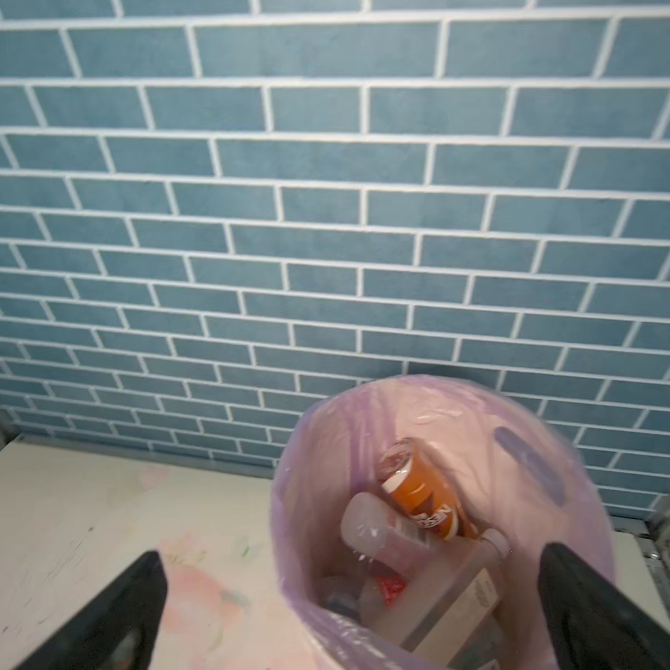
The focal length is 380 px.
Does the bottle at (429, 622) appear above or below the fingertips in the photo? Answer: below
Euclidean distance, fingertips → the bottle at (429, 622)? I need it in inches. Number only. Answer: 12.7
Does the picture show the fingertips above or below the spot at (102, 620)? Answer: above
